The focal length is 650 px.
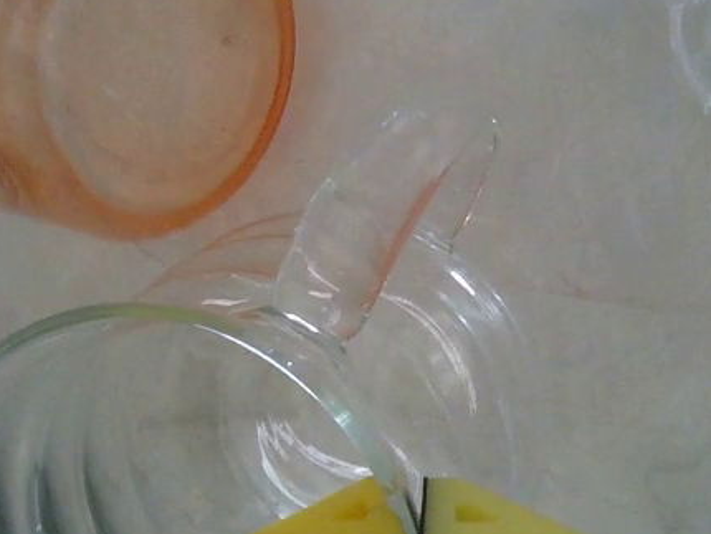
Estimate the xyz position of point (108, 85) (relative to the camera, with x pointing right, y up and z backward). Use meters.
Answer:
(-0.076, 0.056, -0.207)

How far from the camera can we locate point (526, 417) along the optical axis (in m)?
0.16

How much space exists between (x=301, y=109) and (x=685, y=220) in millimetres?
105

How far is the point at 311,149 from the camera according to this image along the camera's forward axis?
0.601 ft

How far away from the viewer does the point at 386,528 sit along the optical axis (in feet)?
0.24

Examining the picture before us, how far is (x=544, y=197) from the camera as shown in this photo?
16.1 centimetres

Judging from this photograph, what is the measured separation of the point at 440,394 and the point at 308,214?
61 mm

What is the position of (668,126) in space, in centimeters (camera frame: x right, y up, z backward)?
(7.5, 3.4, -15.0)

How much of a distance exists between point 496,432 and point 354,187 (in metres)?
0.07

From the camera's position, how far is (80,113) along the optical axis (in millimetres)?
211

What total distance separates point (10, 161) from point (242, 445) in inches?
4.87

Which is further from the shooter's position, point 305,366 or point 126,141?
point 126,141

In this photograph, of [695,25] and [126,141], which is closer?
[695,25]

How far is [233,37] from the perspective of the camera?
19.1 cm

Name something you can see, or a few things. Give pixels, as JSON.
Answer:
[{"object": "clear dripper", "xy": [134, 435]}]

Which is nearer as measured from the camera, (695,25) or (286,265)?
(695,25)

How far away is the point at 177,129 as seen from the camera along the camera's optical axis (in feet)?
0.65

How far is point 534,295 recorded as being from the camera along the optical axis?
16.2 cm
